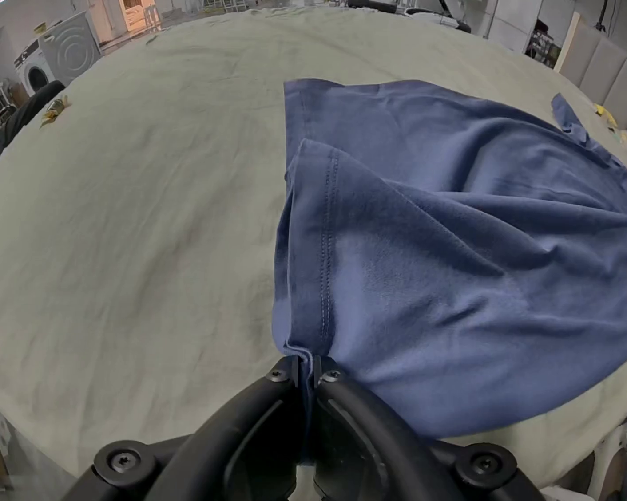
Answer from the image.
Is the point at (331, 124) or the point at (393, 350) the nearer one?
Closer: the point at (393, 350)
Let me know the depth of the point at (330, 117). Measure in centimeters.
19.0 centimeters, roughly.
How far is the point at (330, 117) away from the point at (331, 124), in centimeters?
The distance is about 0.9 centimeters.
